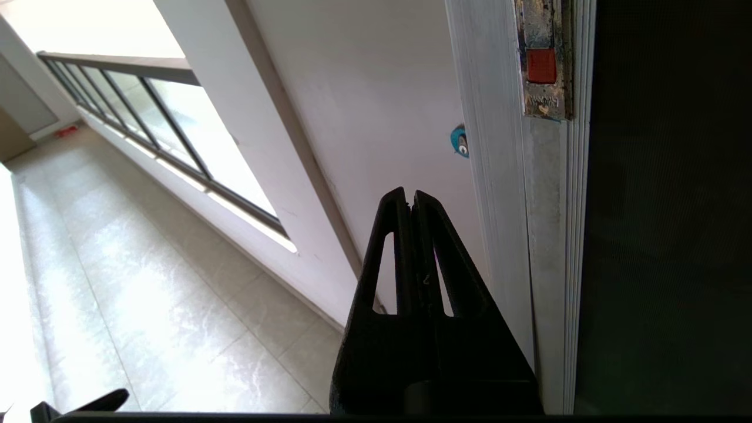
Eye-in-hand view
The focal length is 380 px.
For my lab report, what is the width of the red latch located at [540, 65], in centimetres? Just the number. 1.3
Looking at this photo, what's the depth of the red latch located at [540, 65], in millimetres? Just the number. 175
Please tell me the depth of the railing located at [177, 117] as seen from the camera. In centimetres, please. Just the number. 189.6
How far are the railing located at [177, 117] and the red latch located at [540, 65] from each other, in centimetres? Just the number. 207.4
